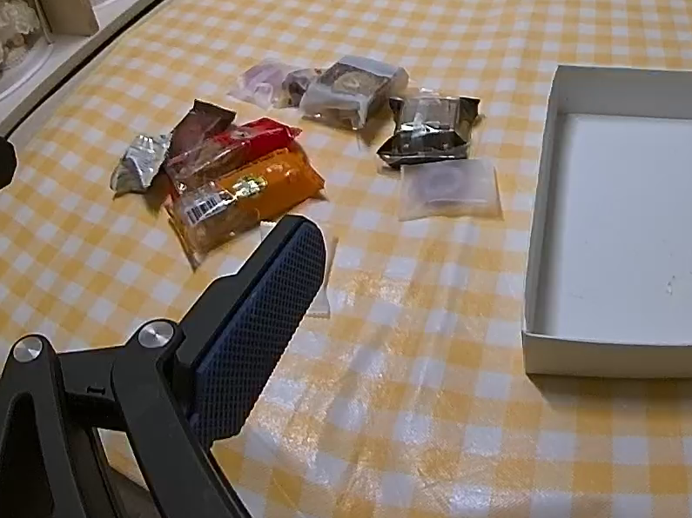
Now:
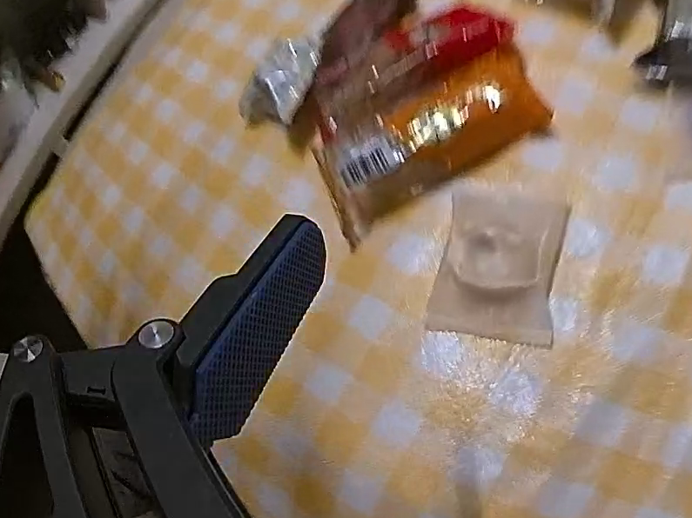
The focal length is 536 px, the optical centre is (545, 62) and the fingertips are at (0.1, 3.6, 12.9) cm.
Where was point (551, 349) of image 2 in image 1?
[329, 318]
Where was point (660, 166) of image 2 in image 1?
[396, 213]
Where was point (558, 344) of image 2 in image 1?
[333, 315]
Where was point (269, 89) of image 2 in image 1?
[134, 165]
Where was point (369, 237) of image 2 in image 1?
[205, 261]
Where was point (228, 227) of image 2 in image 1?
[102, 261]
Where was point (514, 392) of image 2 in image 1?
[307, 347]
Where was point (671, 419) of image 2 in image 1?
[413, 356]
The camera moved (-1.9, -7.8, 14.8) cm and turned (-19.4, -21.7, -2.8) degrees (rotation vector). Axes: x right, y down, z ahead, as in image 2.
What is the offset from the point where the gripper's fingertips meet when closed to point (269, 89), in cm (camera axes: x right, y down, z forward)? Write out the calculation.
Match in image 1: (134, 165)
Lens distortion: too large to triangulate
Depth by eye ≈ 29.3 cm
Right of the camera ≈ -16.7 cm
Down from the camera ≈ 1.6 cm
From the fingertips = (right, down, depth) − fingertips = (-16.7, 1.6, 29.3) − (0.1, 3.6, 12.9) = (-16.8, -2.0, 16.4) cm
Between the fingers? no
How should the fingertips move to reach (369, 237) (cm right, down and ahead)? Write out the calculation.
Match in image 1: (205, 261)
Lens distortion: too large to triangulate
Depth by eye ≈ 25.4 cm
Right of the camera ≈ -9.0 cm
Down from the camera ≈ 9.0 cm
From the fingertips = (right, down, depth) − fingertips = (-9.0, 9.0, 25.4) − (0.1, 3.6, 12.9) = (-9.1, 5.4, 12.5) cm
Between the fingers? no
